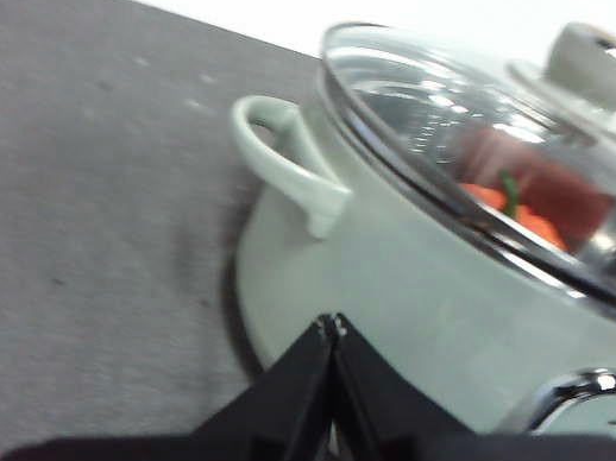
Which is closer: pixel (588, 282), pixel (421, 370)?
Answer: Pixel (588, 282)
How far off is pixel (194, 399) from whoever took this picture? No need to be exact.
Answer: ~25 centimeters
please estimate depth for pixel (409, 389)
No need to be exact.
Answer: ~9 centimeters
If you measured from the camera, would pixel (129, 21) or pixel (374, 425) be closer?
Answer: Pixel (374, 425)
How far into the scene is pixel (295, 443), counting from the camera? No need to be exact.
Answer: ~8 centimeters
